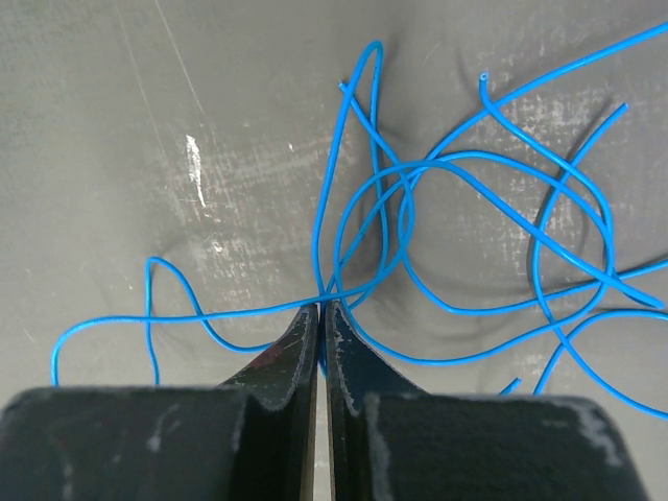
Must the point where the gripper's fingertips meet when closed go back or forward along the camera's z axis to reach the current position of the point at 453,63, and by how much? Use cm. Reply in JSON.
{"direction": "back", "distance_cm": 2.8}

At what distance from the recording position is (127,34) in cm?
13.7

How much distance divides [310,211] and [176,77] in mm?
65

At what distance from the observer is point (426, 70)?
0.403 ft

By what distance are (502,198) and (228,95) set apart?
98mm

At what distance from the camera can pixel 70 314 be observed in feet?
0.65

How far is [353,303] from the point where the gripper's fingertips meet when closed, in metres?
0.02

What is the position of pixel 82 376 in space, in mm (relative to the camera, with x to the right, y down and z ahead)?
(-134, 65, 216)

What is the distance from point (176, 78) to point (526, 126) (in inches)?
4.56

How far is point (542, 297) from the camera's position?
0.466 ft

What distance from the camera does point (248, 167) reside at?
0.484 ft

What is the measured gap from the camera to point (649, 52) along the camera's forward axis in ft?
0.36

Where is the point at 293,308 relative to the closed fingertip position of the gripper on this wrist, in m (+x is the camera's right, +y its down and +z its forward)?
(-0.013, 0.002, 0.020)

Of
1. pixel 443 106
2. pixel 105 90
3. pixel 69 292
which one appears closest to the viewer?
pixel 443 106

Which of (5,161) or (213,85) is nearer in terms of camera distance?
(213,85)

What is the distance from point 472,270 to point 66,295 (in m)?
0.18

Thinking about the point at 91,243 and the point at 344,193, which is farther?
the point at 91,243

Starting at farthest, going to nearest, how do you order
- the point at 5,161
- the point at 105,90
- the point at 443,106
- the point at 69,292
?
the point at 69,292
the point at 5,161
the point at 105,90
the point at 443,106

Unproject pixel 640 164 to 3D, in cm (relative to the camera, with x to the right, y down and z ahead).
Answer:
(9.2, -2.7, 12.1)

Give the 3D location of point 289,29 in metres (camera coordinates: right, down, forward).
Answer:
(-0.014, -0.070, 0.126)

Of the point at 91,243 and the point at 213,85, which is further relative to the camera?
the point at 91,243

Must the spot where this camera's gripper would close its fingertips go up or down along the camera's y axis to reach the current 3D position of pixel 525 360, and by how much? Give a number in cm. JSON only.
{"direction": "down", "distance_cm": 2.1}

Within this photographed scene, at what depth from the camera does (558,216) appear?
132 mm

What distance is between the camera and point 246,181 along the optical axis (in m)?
0.15

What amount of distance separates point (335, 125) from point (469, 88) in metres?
0.04

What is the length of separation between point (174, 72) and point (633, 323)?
181mm

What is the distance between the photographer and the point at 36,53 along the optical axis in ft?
0.48
